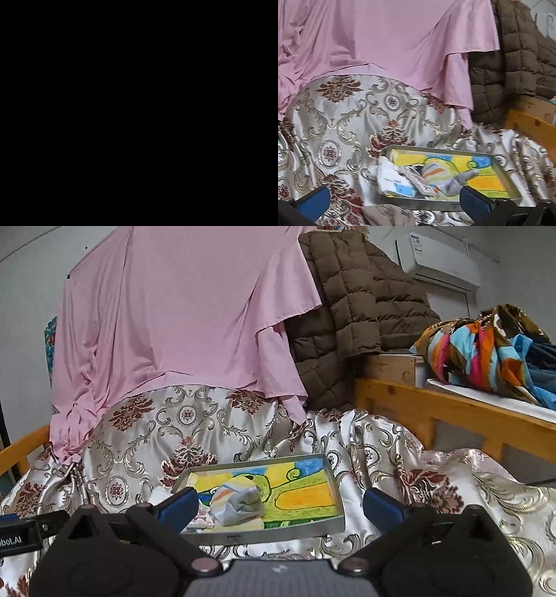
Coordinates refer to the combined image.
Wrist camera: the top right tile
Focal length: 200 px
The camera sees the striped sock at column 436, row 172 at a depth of 0.493 meters.
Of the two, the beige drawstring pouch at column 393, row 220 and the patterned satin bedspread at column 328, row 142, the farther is the patterned satin bedspread.
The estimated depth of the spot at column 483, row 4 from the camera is 0.833 meters.
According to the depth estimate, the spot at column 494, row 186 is 0.517 meters from the camera.
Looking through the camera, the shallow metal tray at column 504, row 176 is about 0.538 meters away.
